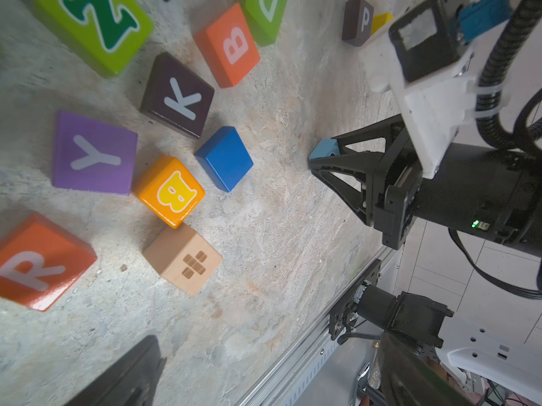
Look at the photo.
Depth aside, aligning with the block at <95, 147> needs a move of 7.6 cm to the left and 6.8 cm up.
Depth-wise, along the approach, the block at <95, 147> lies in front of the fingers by 3.8 cm.
